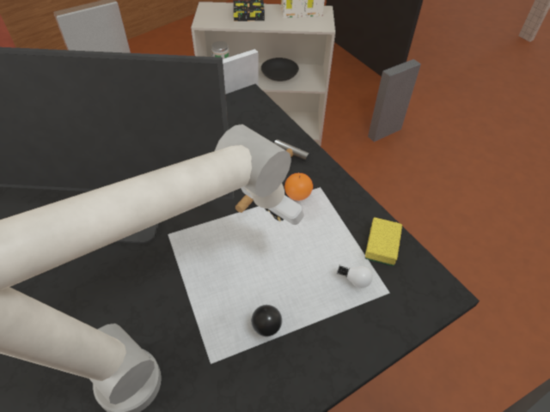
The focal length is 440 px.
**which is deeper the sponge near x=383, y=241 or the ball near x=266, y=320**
sponge

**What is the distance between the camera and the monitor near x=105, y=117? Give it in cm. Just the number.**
90.3

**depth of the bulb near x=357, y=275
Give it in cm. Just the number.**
100.2

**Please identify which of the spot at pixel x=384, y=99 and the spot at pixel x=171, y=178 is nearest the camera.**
spot at pixel x=171, y=178

